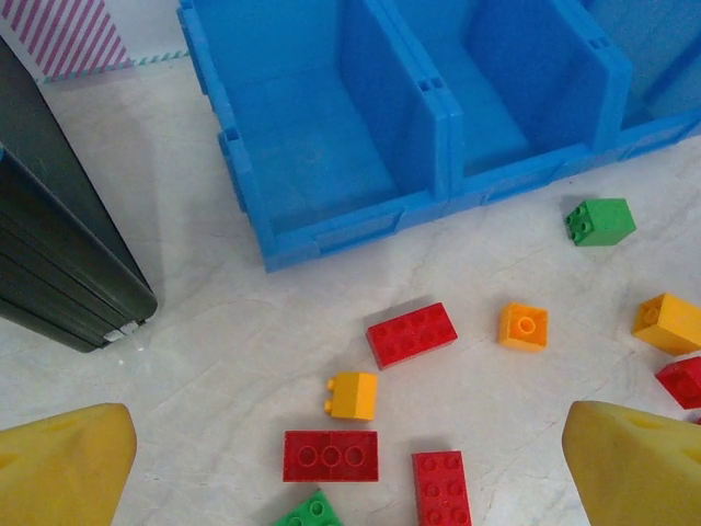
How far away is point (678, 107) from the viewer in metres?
0.426

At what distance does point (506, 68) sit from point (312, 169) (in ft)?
0.727

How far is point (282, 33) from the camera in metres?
0.411

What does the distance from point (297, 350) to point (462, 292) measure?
0.148 meters

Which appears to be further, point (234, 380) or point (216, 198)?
point (216, 198)

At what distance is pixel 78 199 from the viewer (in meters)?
0.278

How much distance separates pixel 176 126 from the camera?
42.4 centimetres

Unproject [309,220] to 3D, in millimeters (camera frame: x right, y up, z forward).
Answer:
(-31, 39, 386)

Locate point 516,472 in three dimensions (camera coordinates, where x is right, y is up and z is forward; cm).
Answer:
(12.6, -15.2, 31.1)

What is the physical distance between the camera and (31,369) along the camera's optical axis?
0.321m

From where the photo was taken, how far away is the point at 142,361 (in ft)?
1.078

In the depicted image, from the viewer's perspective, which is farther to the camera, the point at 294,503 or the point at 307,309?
the point at 307,309

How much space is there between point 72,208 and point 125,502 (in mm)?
199

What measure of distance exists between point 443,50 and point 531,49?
4.60 inches

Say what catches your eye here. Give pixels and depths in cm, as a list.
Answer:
- red brick [331, 456]: 29.1 cm

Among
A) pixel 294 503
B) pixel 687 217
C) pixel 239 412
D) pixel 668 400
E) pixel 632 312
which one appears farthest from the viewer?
pixel 687 217

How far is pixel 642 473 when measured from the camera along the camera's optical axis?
2.76 inches

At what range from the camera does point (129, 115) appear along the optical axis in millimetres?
426
